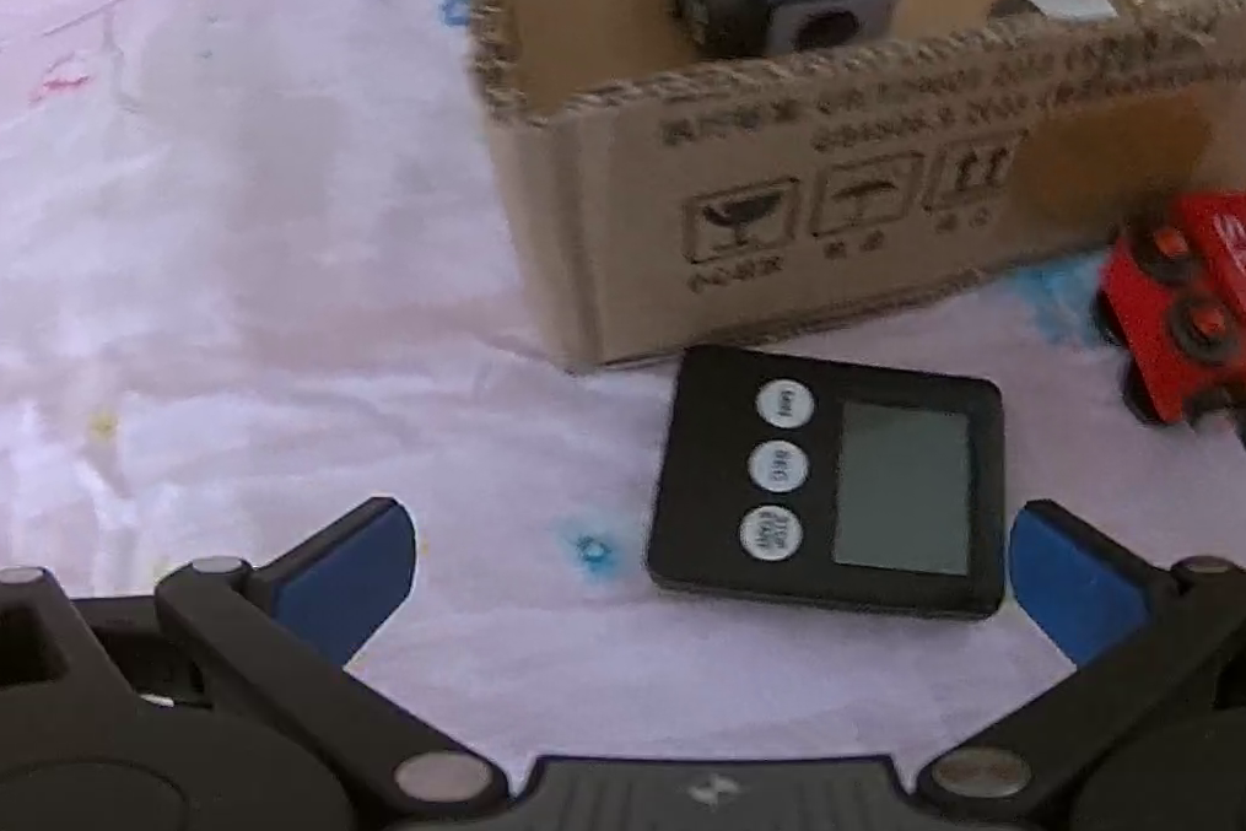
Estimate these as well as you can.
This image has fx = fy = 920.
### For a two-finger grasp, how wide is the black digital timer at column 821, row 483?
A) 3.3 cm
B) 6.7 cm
B)

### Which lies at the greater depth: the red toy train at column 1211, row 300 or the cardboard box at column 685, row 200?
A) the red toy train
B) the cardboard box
A)

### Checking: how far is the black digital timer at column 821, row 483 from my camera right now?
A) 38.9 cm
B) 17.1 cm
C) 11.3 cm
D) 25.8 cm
B)

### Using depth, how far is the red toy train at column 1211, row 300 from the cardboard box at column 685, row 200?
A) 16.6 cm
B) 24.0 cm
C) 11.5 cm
C)

